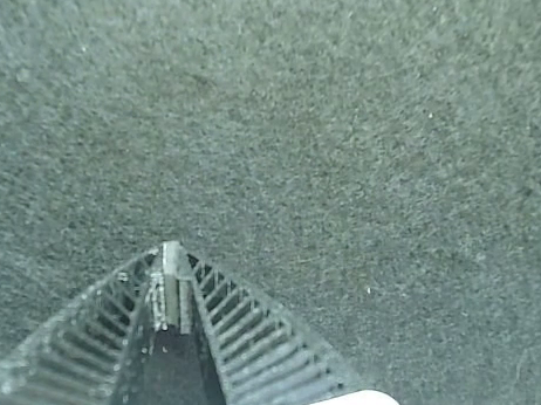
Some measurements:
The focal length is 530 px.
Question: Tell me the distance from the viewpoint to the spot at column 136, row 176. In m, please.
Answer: 0.13 m from the camera.

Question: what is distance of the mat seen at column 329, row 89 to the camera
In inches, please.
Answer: Estimated at 6 in.

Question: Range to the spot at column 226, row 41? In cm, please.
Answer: Around 14 cm.

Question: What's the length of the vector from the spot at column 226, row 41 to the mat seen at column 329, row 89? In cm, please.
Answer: My estimate is 3 cm.

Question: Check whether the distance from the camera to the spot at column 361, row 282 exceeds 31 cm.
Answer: No.

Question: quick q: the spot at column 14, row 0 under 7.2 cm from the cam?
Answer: No.

